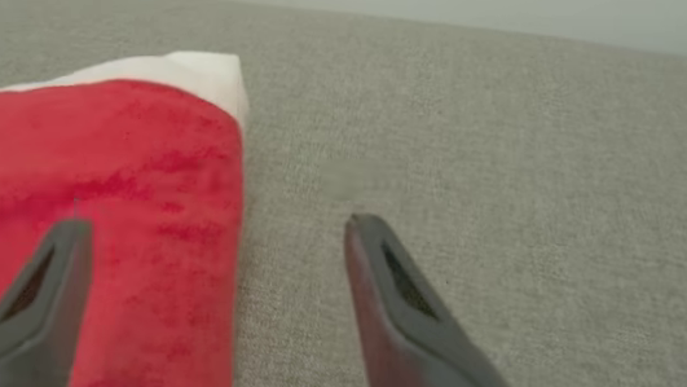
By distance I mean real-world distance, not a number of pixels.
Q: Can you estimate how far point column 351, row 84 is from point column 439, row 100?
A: Around 3.6 cm.
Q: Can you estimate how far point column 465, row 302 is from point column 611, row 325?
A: Around 3.7 cm.
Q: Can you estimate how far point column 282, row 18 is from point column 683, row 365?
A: Around 23.0 cm.
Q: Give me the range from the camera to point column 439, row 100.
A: Around 26.1 cm.
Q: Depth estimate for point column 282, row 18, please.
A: Around 32.1 cm.
